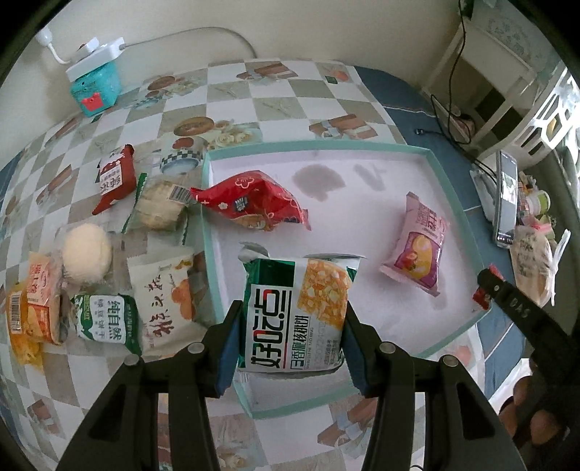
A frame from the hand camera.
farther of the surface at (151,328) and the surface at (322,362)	The surface at (151,328).
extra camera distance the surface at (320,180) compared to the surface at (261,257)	12.7 centimetres.
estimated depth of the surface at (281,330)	9.5 centimetres.
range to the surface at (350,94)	30.5 centimetres.
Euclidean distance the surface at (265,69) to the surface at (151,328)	41.3 centimetres.
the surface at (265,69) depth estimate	29.6 centimetres.
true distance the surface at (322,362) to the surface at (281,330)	2.6 centimetres.
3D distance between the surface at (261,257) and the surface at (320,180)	15.6 centimetres.
